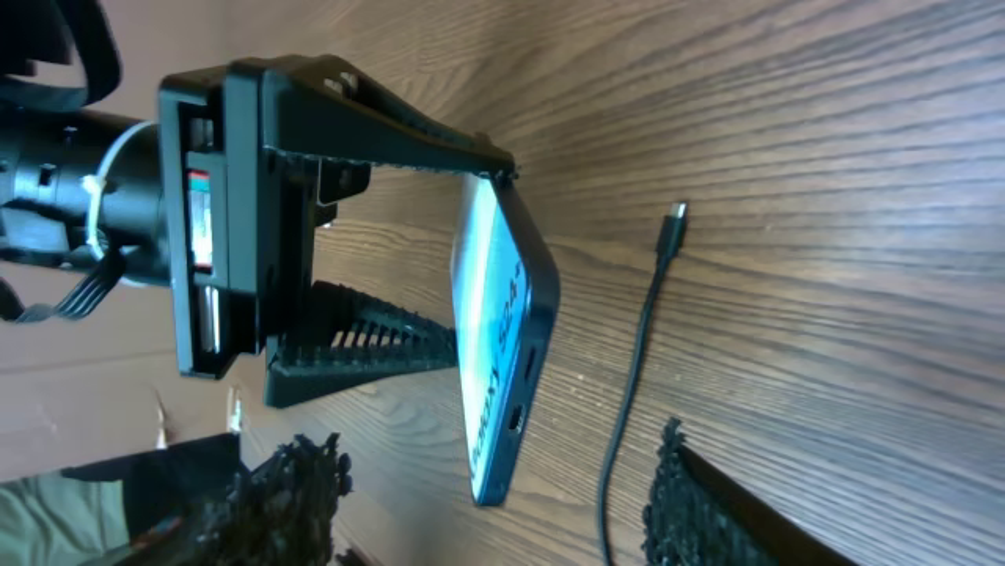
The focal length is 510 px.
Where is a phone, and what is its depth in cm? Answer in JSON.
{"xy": [518, 338], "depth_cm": 11.3}
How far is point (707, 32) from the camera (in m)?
0.246
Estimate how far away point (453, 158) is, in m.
0.162
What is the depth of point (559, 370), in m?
0.328
